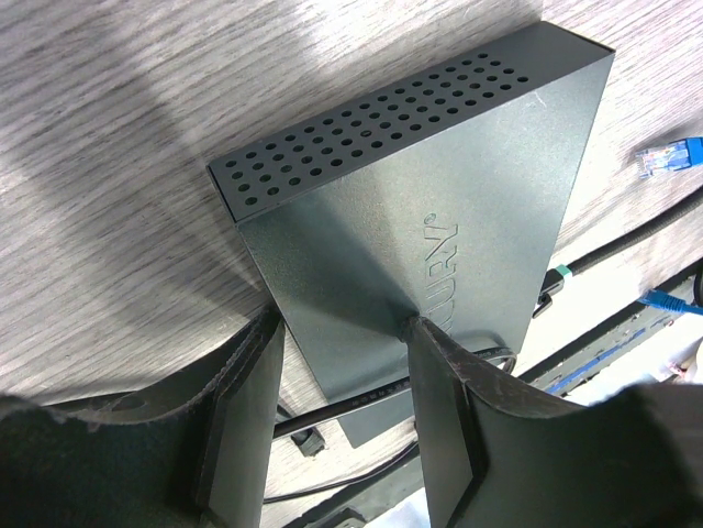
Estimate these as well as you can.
> Give me the depth of the point at (66, 188).
9.0 cm
> Give me the depth of the switch at pixel (439, 198).
11.0 cm
> Give me the depth of the point at (103, 63).
7.8 cm
> Give me the depth of the point at (590, 349).
40.0 cm
> Give me the depth of the point at (89, 377).
13.0 cm
> Give me the depth of the point at (388, 43).
10.1 cm
> How far is the point at (388, 43) away from the switch at pixel (439, 198)?
3.9 cm
> Work out how far the point at (489, 112) is from the camera's viewpoint.
9.6 cm
